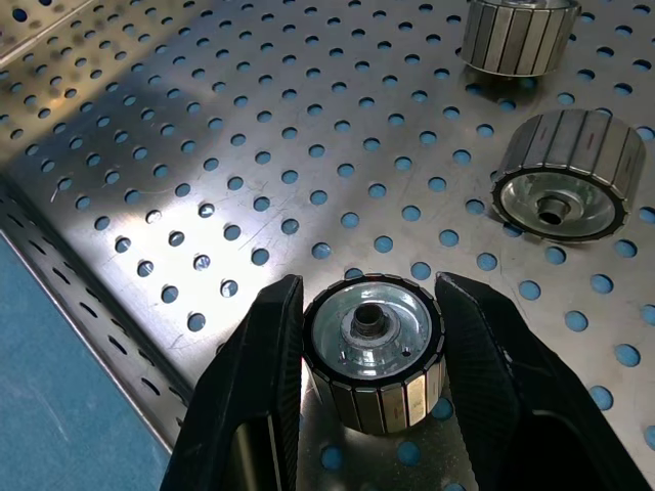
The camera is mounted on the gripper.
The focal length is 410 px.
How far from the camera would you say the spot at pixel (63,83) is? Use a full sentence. The camera is separated from the spot at pixel (63,83) by 22.5 cm.
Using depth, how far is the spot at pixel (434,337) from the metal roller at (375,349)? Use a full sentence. From the spot at pixel (434,337) to the metal roller at (375,349) it is 1.4 cm.
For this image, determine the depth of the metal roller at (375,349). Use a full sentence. From the look of it, the metal roller at (375,349) is 9.4 cm from the camera.
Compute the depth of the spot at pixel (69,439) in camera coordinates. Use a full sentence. From the viewpoint of this photo, the spot at pixel (69,439) is 12.7 cm away.
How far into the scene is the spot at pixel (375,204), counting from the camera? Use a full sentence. The estimated depth of the spot at pixel (375,204) from the camera is 15.9 cm.
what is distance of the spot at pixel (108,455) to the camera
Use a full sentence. In this image, the depth of the spot at pixel (108,455) is roughly 12.3 cm.
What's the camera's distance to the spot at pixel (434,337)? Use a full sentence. The camera depth at the spot at pixel (434,337) is 9.4 cm.
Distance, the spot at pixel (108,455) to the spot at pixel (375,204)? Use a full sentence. The spot at pixel (108,455) and the spot at pixel (375,204) are 12.4 cm apart.
